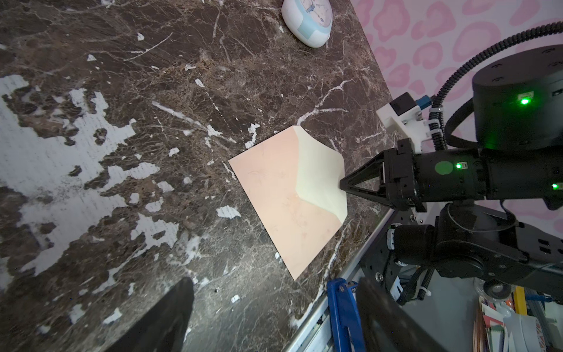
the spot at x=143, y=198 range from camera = 18.1 centimeters
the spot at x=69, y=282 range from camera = 14.6 centimeters
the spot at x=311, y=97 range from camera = 33.5 centimeters
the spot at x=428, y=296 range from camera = 39.2 centimeters
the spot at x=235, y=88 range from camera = 25.8 centimeters
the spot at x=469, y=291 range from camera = 49.4 centimeters
